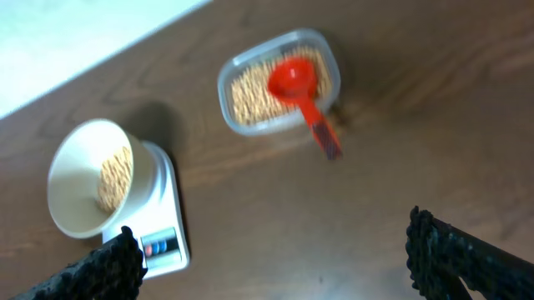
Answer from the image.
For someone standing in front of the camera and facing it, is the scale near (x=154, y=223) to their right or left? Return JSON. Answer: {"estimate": "right"}
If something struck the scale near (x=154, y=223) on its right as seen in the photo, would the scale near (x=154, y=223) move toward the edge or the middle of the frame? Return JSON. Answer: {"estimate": "the edge"}
